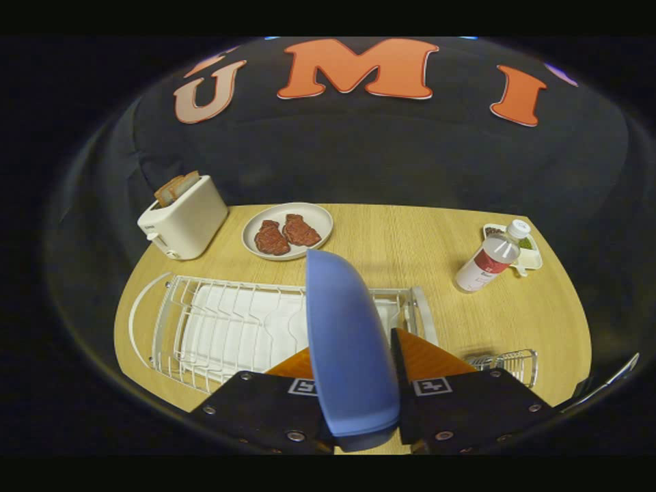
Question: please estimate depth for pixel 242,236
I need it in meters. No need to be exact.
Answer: 0.48 meters

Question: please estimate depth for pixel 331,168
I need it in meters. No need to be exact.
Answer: 0.54 meters

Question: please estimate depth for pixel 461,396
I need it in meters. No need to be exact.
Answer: 0.06 meters

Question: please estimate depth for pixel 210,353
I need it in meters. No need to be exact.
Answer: 0.34 meters

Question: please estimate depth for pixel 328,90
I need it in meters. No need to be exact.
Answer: 0.40 meters

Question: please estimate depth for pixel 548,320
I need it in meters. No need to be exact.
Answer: 0.30 meters

